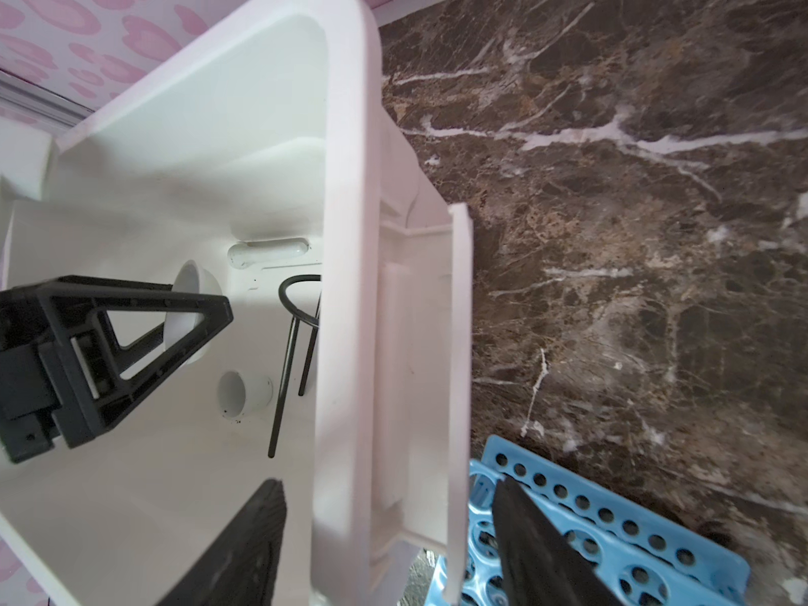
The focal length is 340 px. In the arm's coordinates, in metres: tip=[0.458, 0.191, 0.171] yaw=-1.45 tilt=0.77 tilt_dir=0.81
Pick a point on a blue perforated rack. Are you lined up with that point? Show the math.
Blue perforated rack: pixel (659, 564)
Going straight down, the gripper lands at: (381, 498)
Gap right in the picture ≈ 0.072 m
Gap up in the picture ≈ -0.046 m
Picture right, in the arm's axes = (cos(yaw), sin(yaw)) = (cos(-1.45), sin(-1.45)) = (0.121, -0.993)
Picture up, in the arm's axes = (-sin(yaw), cos(yaw)) = (0.993, 0.121)
Move = gap right × picture right + gap up × picture up = 0.072 × (0.121, -0.993) + (-0.046) × (0.993, 0.121) = (-0.037, -0.077) m
Target = tip + move = (0.458, 0.191) + (-0.037, -0.077) = (0.421, 0.114) m
Distance to move = √((-0.037)² + (-0.077)²) = 0.085 m
Lined up (within 0.02 m)? 0.085 ≥ 0.02, so no
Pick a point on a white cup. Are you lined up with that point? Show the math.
White cup: pixel (245, 390)
Going straight down, the gripper lands at: (381, 498)
Gap right in the picture ≈ -0.214 m
Gap up in the picture ≈ 0.001 m
Picture right, in the arm's axes = (cos(yaw), sin(yaw)) = (cos(-1.45), sin(-1.45)) = (0.121, -0.993)
Picture up, in the arm's axes = (-sin(yaw), cos(yaw)) = (0.993, 0.121)
Move = gap right × picture right + gap up × picture up = -0.214 × (0.121, -0.993) + 0.001 × (0.993, 0.121) = (-0.025, 0.213) m
Target = tip + move = (0.458, 0.191) + (-0.025, 0.213) = (0.433, 0.404) m
Distance to move = √((-0.025)² + 0.213²) = 0.214 m
Lined up (within 0.02 m)? 0.214 ≥ 0.02, so no
